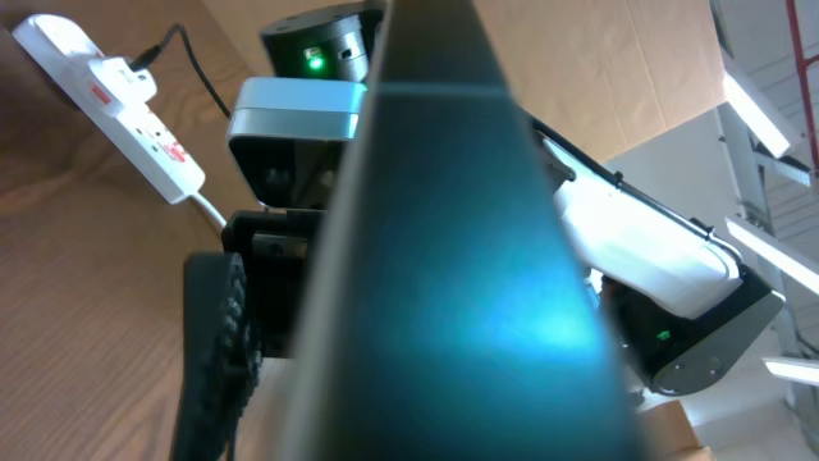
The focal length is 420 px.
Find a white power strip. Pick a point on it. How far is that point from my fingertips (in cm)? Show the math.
Where the fingertips would meet: pixel (408, 378), depth ≈ 9.5 cm
White power strip: pixel (111, 90), depth ≈ 39.5 cm
Ahead = object depth − fingertip depth = 39.5 − 9.5 = 30.0 cm
Right of the fingertips ≈ -28.8 cm
Down from the fingertips ≈ -16.9 cm
Straight-line distance = √(ahead² + right² + down²) = √(30.0² + (-28.8)² + (-16.9)²) = 44.9 cm
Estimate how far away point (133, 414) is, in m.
0.327
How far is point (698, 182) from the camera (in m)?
3.473
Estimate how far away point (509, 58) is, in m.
0.784
